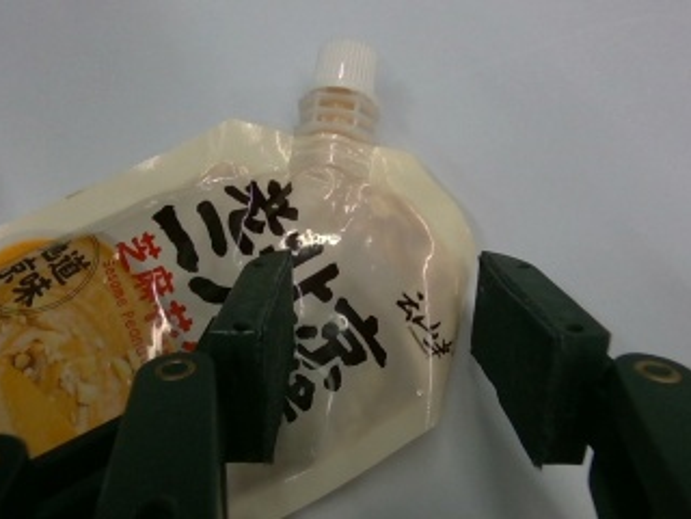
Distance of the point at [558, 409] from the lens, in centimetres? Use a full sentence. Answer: The distance from the camera to the point at [558, 409] is 6.8 cm.
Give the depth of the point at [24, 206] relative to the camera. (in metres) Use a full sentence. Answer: The point at [24, 206] appears at a camera distance of 0.129 m.
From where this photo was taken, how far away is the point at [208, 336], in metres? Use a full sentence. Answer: The estimated depth of the point at [208, 336] from the camera is 0.068 m.
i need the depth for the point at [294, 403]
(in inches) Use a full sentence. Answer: The point at [294, 403] sits 4.0 in from the camera.
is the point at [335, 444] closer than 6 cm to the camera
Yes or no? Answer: no
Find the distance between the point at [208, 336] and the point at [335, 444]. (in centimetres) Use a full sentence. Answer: Taking depth into account, the point at [208, 336] and the point at [335, 444] are 4.4 cm apart.
